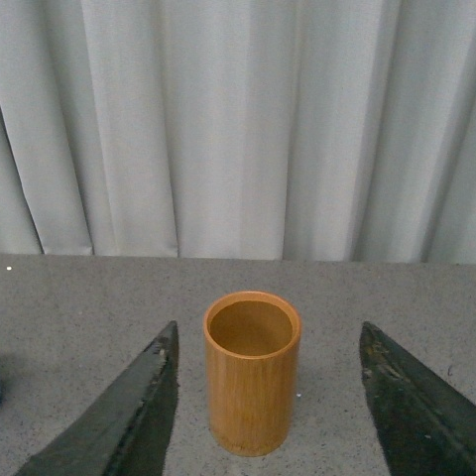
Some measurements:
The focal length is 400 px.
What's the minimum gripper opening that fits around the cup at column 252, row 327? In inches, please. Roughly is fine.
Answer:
3 inches
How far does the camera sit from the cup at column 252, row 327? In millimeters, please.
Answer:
371 millimeters
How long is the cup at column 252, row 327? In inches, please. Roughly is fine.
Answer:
6 inches
